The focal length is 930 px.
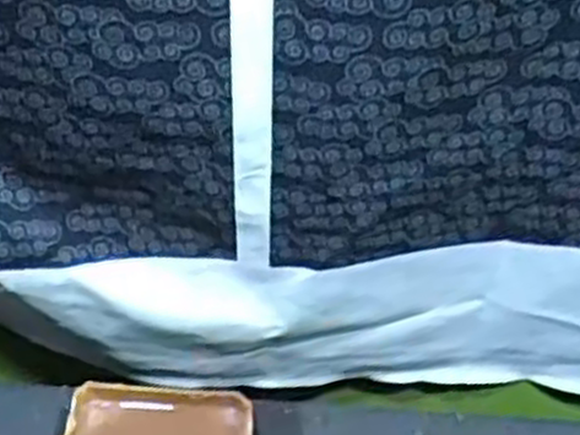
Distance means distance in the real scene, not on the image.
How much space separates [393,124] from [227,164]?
0.433ft

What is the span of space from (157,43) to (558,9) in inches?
11.03

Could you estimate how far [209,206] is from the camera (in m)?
0.776

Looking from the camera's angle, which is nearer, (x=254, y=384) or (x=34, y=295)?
(x=34, y=295)

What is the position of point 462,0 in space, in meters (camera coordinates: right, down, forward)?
(0.115, -0.145, 0.636)

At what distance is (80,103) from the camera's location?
686mm

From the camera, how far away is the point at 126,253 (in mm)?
822

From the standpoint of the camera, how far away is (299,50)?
2.151 ft

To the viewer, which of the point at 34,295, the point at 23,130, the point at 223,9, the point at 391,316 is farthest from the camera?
the point at 391,316

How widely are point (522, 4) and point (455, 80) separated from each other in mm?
71

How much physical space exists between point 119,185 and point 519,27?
0.333 m

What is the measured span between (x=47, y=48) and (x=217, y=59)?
0.395 ft

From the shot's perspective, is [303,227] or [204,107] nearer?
[204,107]

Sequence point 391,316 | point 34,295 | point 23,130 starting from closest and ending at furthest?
point 23,130, point 34,295, point 391,316

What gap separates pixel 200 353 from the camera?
3.006ft

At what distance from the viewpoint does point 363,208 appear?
77.7cm

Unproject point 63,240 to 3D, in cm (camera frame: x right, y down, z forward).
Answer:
(-20.0, 2.0, 80.3)

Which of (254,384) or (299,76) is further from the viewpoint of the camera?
(254,384)

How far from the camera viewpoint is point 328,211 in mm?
773

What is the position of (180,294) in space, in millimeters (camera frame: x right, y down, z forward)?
(-102, 72, 853)

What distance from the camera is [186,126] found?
2.298 feet

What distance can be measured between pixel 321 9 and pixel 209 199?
206mm

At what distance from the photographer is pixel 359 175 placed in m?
0.745
